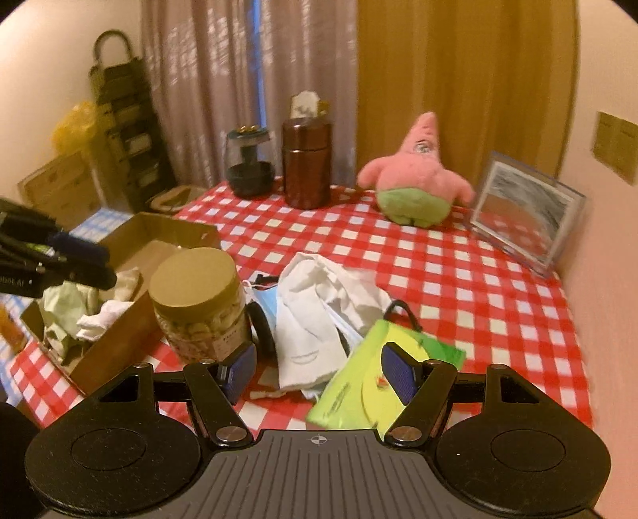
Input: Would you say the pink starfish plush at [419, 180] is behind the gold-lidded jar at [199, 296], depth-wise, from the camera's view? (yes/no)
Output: Yes.
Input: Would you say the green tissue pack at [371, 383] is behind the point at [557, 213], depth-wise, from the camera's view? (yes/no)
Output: No.
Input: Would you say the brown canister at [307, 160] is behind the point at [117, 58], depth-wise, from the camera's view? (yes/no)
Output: No.
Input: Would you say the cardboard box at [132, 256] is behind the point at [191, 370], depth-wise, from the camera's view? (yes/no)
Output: Yes.
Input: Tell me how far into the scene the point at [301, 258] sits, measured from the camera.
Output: I'd say 421 millimetres.
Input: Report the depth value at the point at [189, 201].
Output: 2013 millimetres or so.
